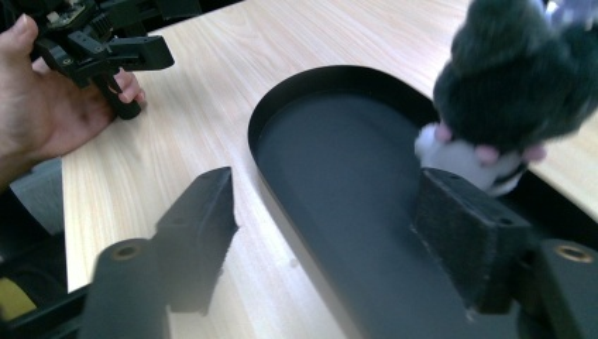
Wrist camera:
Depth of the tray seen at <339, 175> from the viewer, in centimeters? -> 25.2 cm.
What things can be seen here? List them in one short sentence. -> I can see a plush toy, a dark tray, a wooden table, a person's hand, a black device and gripper jaws.
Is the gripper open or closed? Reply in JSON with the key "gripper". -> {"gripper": "open"}
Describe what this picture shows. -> A robot gripper's view of a light wooden table with a dark tray and a dark and white plush toy, while a person's hand holds a black device at the upper left.
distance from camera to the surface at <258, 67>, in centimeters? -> 35.5 cm.
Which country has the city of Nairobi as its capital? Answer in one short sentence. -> Nairobi is the capital of Kenya.
